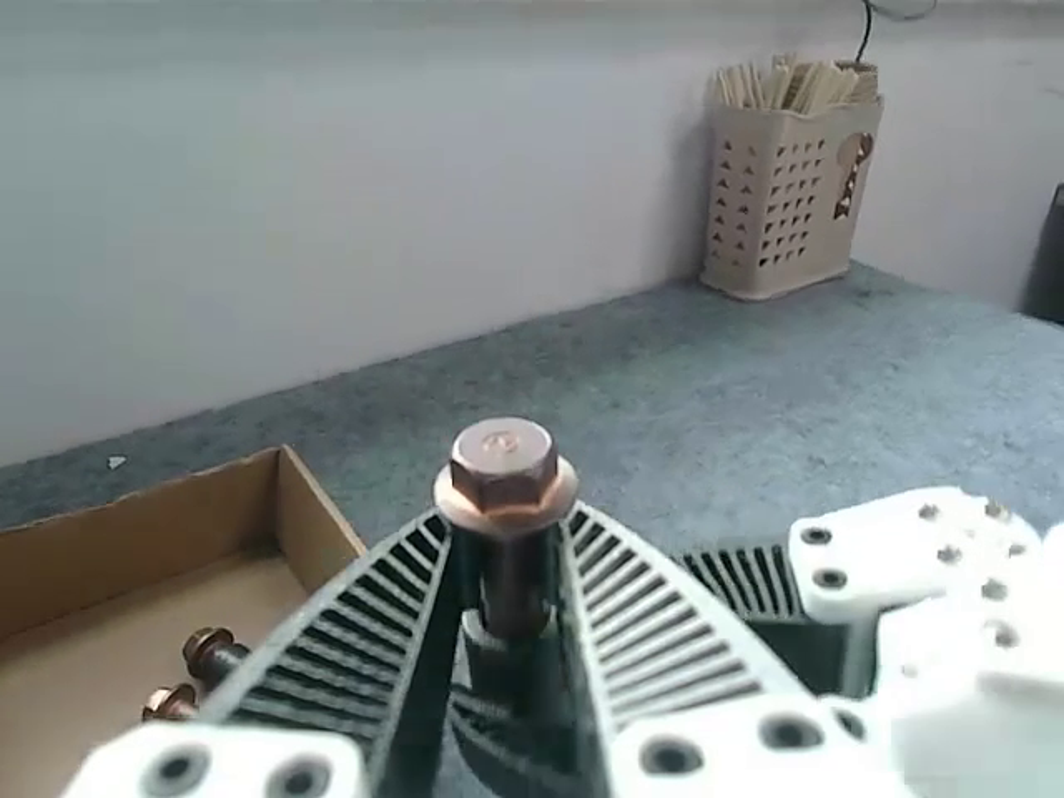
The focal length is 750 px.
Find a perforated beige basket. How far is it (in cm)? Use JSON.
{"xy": [782, 185], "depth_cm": 59.8}
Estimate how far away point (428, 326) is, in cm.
55.7
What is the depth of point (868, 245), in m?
0.808
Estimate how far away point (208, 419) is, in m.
0.476
